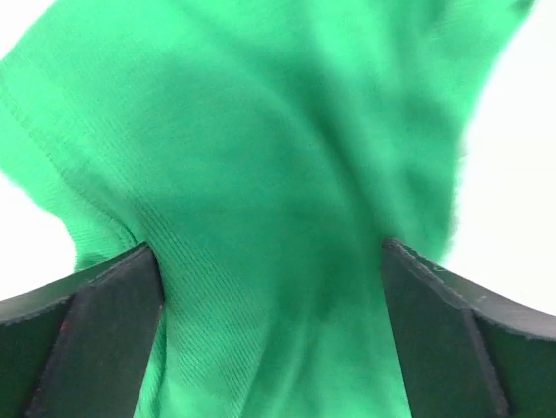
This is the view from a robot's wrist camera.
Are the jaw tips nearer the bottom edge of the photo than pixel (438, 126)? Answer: Yes.
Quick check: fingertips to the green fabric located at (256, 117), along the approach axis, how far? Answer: 33 mm.
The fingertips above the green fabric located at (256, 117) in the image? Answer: No.
